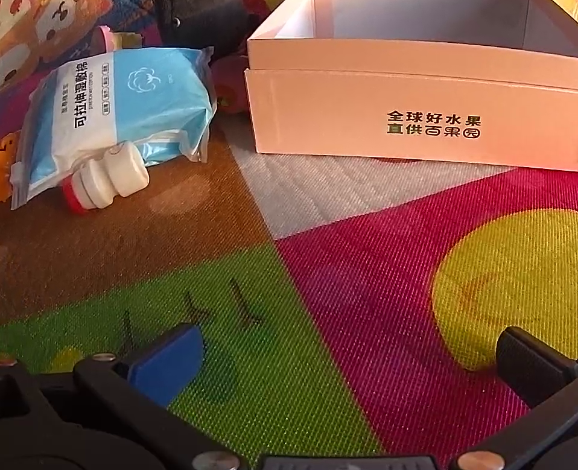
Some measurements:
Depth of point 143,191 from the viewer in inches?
9.0 in
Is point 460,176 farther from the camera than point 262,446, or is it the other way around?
Point 460,176
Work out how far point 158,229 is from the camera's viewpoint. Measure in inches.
8.1 in
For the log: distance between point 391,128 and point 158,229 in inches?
4.9 in
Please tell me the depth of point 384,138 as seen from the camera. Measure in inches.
8.8 in
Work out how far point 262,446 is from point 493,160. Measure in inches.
7.1 in
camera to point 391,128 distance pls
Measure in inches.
8.6 in
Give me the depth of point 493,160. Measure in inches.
8.5 in
